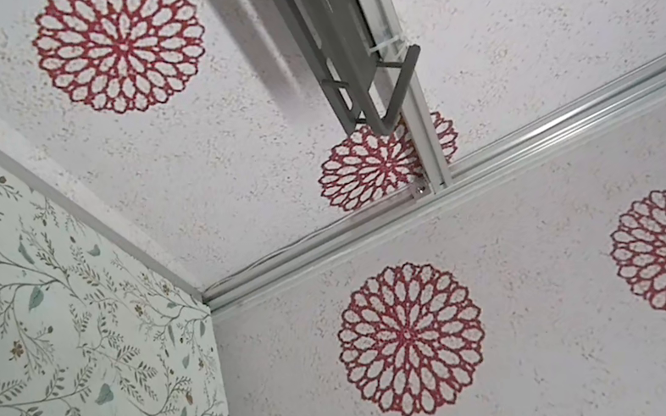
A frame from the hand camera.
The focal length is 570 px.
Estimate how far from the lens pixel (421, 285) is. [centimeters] 85.8 centimetres
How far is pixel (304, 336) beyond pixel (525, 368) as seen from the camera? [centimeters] 12.7 centimetres
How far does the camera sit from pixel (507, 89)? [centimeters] 79.3 centimetres
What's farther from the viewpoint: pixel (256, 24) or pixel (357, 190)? pixel (357, 190)
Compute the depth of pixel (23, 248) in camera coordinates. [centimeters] 53.6 centimetres
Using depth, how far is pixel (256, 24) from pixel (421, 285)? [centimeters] 44.2 centimetres
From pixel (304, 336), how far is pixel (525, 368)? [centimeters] 31.8 centimetres
